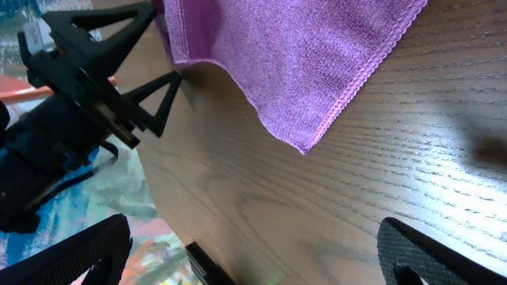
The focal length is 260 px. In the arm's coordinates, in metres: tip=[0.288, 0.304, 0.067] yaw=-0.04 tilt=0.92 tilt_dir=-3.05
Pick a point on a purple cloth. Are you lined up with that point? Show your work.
Purple cloth: pixel (299, 50)
Spot straight below the gripper: (368, 162)
Gap right in the picture ≈ -0.052 m
Gap up in the picture ≈ 0.049 m
Picture right, in the arm's axes = (cos(yaw), sin(yaw)) = (cos(-0.04), sin(-0.04)) = (0.999, -0.040)
Picture up, in the arm's axes = (-sin(yaw), cos(yaw)) = (0.040, 0.999)
Move = gap right × picture right + gap up × picture up = -0.052 × (0.999, -0.040) + 0.049 × (0.040, 0.999) = (-0.050, 0.051) m
Goal = tip + move = (0.288, 0.304) + (-0.050, 0.051) = (0.238, 0.355) m
Length of the move = √((-0.050)² + 0.051²) = 0.071 m
Lined up (within 0.02 m)? 0.071 ≥ 0.02, so no
